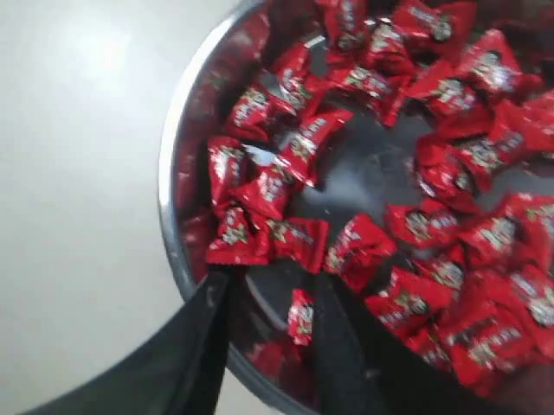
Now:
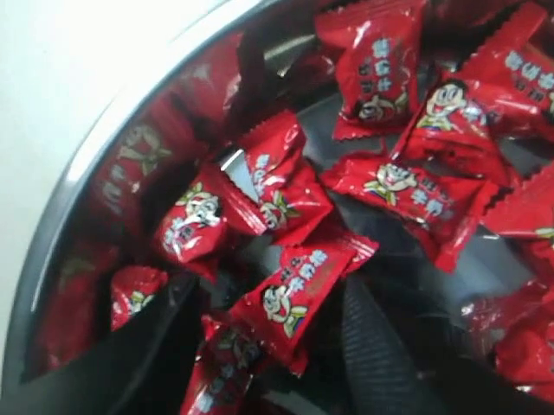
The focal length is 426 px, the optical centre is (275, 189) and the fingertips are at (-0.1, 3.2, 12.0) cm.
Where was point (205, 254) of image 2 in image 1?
[261, 121]
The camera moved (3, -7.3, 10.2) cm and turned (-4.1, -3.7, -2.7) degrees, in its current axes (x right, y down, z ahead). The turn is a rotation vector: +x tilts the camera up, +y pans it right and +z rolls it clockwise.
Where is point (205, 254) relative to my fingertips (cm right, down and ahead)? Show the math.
Same point in image 1: (261, 121)
Lens distortion: small
Corrected for the turn = (261, 121) rotated by (4.1, 3.7, 2.7) degrees = (293, 89)
Disparity in y = 89 - 254 = -165 px
Pixels from centre = 89 - 189 = -100 px
Depth = (focal length * move down - pixels from centre * move ahead) / disparity = (426 * (-7.3) - (-100) * 10.2) / (-165) = (-3109.8 - (-1020)) / (-165) = -2089.8 / (-165) = 12.7 cm
Right of the camera = (x - centre x) * depth / focal length = (205 - 275) * 12.7 / 426 = -2.1 cm
Down from the camera = (y - centre y) * depth / focal length = (254 - 189) * 12.7 / 426 = 1.9 cm
From the fingertips = (right, down, depth) - fingertips = (-2.1, 1.9, 12.7) - (-0.1, 3.2, 12.0) = (-2.0, -1.3, 0.7) cm
Is that point where the fingertips would close? maybe
